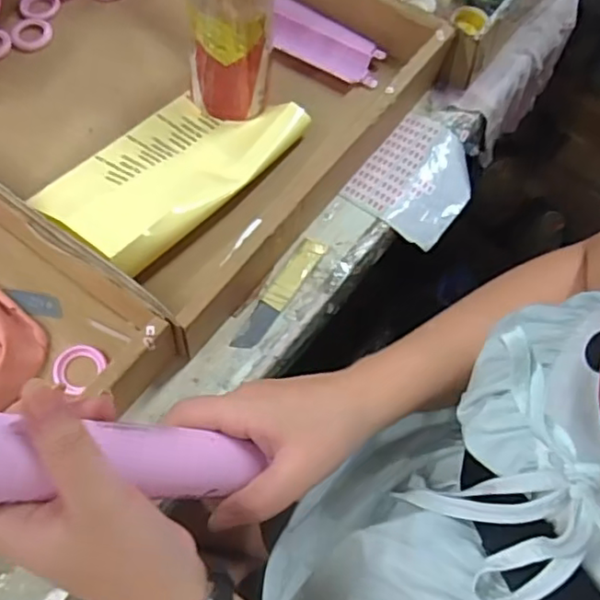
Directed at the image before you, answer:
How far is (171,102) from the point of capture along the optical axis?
1.759ft

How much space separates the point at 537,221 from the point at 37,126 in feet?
2.555

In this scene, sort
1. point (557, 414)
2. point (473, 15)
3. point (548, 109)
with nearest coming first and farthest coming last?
1. point (557, 414)
2. point (473, 15)
3. point (548, 109)

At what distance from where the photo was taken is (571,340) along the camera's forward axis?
297mm

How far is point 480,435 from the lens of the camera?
309 millimetres

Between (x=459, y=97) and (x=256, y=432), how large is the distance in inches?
14.98

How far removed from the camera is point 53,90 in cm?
53.1

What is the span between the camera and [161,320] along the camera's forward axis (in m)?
0.395

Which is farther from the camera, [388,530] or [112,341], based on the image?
[112,341]

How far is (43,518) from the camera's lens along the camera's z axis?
0.241 m

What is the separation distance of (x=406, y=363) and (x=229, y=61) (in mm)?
270

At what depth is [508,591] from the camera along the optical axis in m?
0.258

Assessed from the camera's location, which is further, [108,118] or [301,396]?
[108,118]

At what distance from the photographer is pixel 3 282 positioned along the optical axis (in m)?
0.452

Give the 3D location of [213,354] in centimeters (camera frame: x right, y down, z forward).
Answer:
(-6.4, 4.0, 44.6)

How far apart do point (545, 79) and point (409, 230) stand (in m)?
0.311

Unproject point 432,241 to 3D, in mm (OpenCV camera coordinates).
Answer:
(105, -46, 518)

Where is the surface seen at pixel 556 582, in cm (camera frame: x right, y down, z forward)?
(9.5, 10.6, 23.7)

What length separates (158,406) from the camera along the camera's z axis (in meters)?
0.423

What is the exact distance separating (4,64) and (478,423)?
0.507m

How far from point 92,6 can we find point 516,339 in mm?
526

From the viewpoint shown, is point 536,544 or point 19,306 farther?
point 19,306

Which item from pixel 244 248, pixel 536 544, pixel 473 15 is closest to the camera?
pixel 536 544
